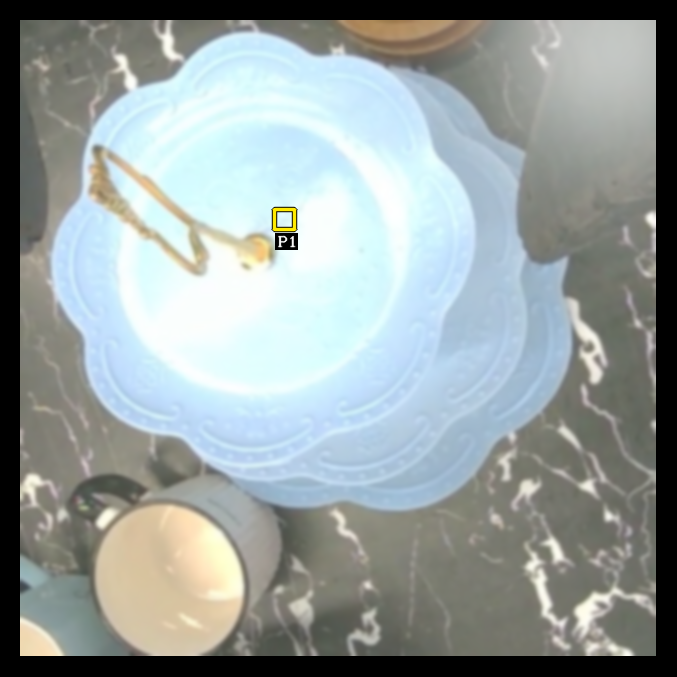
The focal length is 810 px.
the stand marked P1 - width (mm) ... 158
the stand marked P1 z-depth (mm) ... 299
